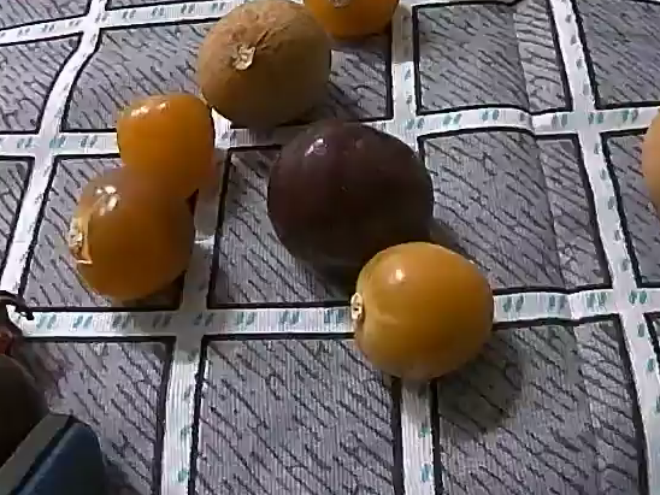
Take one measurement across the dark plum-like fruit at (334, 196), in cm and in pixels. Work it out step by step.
True span: about 2.7 cm
Opposite edges: (272, 225), (419, 159)
Span in the image = sqrt((419 - 272)^2 + (225 - 159)^2) = 161 px
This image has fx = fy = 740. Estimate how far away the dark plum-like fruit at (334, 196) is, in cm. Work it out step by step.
Distance from the camera = focal length * true span / span in the image = 740 * 2.7 / 161 = 12.4 cm
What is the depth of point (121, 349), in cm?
12.1
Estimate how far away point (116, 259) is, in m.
0.116
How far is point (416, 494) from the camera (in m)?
0.108
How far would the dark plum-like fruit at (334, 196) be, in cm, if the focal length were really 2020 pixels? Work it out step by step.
Distance from the camera = focal length * true span / span in the image = 2020 * 2.7 / 161 = 33.9 cm
